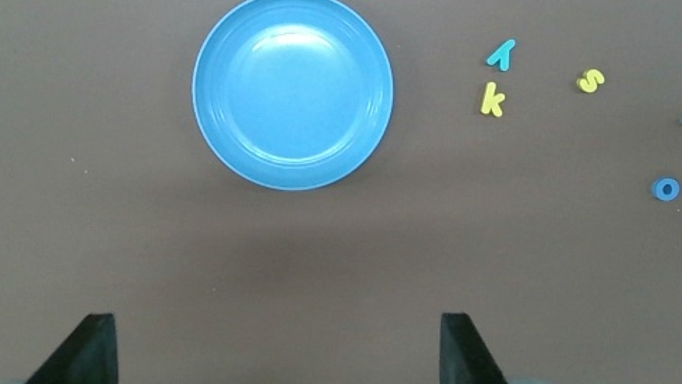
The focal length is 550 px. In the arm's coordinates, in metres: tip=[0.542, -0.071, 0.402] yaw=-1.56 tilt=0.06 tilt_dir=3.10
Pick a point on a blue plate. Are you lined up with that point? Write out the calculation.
Blue plate: pixel (292, 75)
Spot straight below the gripper: (306, 120)
Gap right in the image ~ -0.013 m
Gap up in the image ~ 0.046 m
Image right, in the arm's axes = (cos(yaw), sin(yaw)) = (cos(-1.56), sin(-1.56)) = (0.011, -1.000)
Image up, in the arm's axes = (-sin(yaw), cos(yaw)) = (1.000, 0.011)
Move = gap right * image right + gap up * image up = -0.013 * (0.011, -1.000) + 0.046 * (1.000, 0.011) = (0.046, 0.014) m
Goal = tip + move = (0.542, -0.071) + (0.046, 0.014) = (0.588, -0.057) m
Length of the move = sqrt(0.046**2 + 0.014**2) = 0.048 m
Lined up (within 0.02 m)? 0.048 >= 0.02, so no
